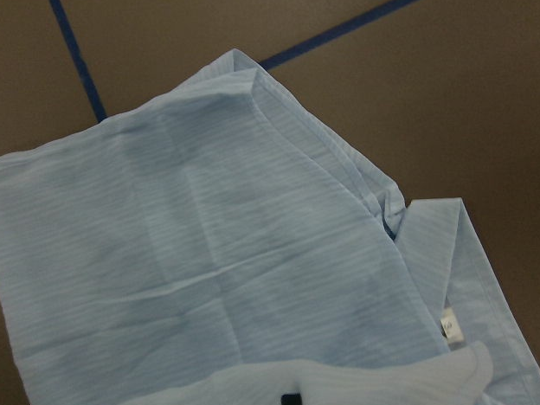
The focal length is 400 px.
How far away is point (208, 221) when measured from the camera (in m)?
0.338

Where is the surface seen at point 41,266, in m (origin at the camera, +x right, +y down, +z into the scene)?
(-0.201, 0.057, 0.350)

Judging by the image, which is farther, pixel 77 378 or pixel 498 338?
pixel 77 378

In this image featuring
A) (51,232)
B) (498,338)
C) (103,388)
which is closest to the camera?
(498,338)

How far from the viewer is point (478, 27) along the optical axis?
0.330 metres

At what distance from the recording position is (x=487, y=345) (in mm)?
306

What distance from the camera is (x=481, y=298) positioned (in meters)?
0.310

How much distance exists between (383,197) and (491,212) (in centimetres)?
8.3

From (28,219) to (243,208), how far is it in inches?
7.64

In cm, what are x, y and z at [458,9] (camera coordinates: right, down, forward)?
(15.7, -16.1, 33.3)

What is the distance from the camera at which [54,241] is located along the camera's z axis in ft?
1.153

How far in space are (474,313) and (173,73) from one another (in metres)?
0.318

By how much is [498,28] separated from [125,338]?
40.2 centimetres

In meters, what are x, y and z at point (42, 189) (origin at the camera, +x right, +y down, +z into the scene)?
(-0.203, -0.012, 0.356)

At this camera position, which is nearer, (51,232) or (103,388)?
(103,388)

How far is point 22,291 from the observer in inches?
13.79

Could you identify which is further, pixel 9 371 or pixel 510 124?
pixel 9 371

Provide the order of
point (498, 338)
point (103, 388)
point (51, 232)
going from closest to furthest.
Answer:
point (498, 338) < point (103, 388) < point (51, 232)

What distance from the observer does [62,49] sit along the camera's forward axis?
365 mm

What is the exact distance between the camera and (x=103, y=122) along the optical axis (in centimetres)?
35.3

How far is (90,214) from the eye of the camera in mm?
350

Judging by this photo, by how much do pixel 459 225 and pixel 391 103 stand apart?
113 millimetres

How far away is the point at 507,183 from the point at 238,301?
9.25 inches
